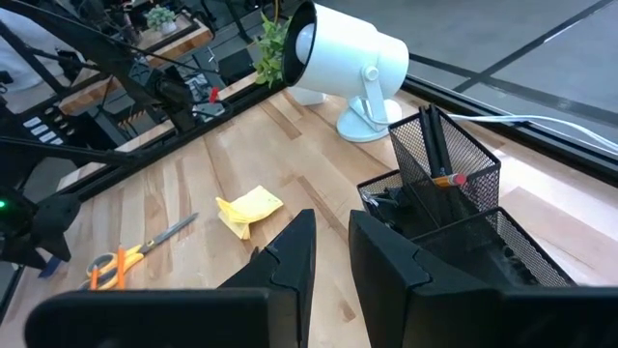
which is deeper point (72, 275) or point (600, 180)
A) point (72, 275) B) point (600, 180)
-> A
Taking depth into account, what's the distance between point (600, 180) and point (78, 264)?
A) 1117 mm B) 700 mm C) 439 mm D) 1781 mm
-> B
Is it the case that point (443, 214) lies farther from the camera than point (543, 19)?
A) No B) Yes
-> A
